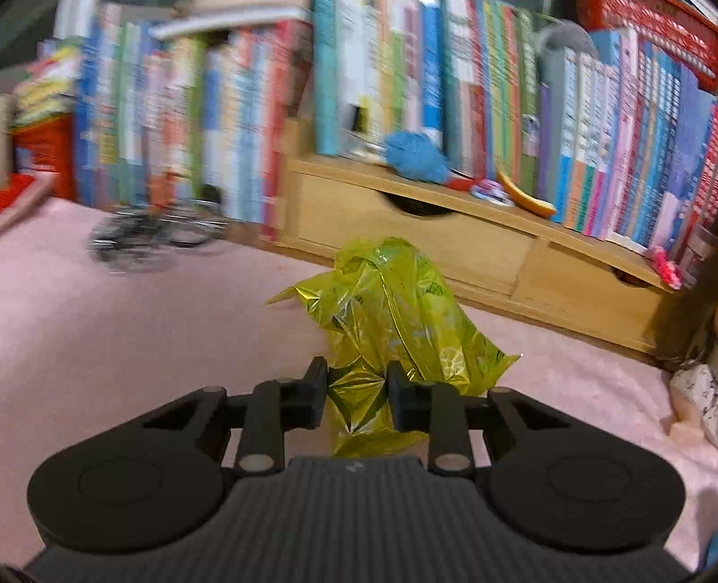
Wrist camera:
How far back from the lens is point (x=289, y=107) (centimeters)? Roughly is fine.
30
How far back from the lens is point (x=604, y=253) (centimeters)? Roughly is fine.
28
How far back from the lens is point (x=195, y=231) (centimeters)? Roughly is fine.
29
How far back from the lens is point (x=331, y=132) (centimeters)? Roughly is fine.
33
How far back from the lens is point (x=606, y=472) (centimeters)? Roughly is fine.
4
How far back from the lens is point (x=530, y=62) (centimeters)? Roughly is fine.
26
